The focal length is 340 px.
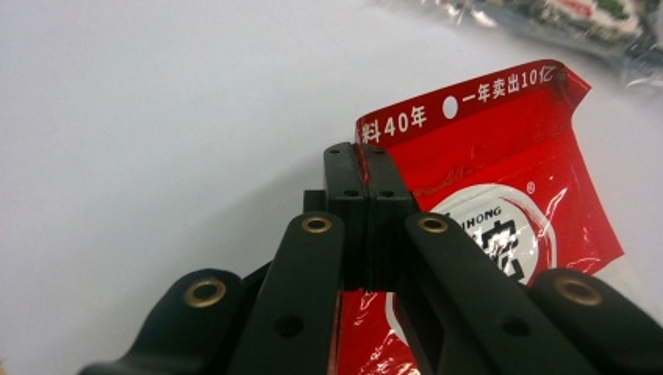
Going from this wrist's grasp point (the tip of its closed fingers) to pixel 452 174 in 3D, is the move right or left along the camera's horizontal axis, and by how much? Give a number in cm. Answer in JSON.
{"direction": "right", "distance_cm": 4.5}

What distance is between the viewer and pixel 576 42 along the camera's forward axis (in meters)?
0.23

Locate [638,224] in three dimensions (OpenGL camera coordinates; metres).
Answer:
(0.172, -0.020, -0.189)

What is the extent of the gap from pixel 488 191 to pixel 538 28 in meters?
0.16

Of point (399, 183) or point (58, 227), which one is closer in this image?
point (399, 183)

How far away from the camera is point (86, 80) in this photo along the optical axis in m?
0.17

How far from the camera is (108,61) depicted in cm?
17.9

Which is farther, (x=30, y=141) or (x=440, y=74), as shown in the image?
(x=440, y=74)

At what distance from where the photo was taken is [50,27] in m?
0.18

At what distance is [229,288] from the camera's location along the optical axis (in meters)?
0.06

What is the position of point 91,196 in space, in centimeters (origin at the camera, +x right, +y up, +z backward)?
(-10.5, -0.4, -14.8)

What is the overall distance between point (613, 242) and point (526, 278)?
2.82 inches

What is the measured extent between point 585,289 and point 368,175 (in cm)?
5.6

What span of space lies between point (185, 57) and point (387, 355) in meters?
0.18

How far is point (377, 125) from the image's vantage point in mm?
130

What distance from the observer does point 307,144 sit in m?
0.18

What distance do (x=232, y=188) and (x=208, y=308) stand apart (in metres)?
0.11

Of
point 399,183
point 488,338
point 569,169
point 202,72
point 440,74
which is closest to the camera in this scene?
point 488,338

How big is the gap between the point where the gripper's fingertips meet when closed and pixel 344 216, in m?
0.02

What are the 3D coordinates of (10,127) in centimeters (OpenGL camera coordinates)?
(-14.8, 2.8, -15.5)

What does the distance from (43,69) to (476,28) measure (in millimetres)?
264

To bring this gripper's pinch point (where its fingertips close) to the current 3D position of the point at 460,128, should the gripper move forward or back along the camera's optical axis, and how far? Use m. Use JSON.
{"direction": "forward", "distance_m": 0.029}

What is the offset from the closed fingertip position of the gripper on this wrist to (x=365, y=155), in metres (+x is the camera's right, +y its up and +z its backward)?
(0.007, 0.006, -0.007)

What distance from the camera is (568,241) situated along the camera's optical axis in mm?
160

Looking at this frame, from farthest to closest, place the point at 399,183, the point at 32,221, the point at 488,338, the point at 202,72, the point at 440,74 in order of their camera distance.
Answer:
the point at 440,74 > the point at 202,72 > the point at 32,221 > the point at 399,183 > the point at 488,338

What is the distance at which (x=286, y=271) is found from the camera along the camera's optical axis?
0.06 metres

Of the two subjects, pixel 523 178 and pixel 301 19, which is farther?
pixel 301 19
